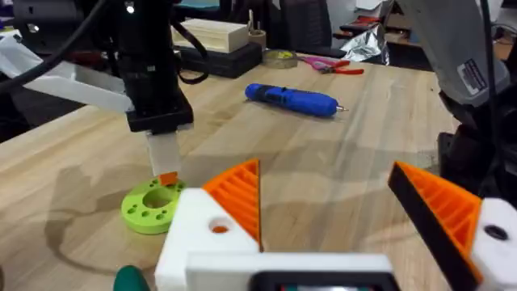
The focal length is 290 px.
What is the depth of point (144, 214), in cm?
35.9
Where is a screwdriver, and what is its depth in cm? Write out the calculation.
Pixel: (291, 99)
Opposite edges: (246, 90), (343, 109)
Size in pixels = √((343 - 246)² + (109 - 90)²) = 99 px
Real size ≈ 21.6 cm
Distance from the camera = focal length · real size / size in pixels = 290 · 21.6 / 99 = 63.3 cm
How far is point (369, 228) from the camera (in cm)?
36.6
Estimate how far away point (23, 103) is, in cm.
240.5
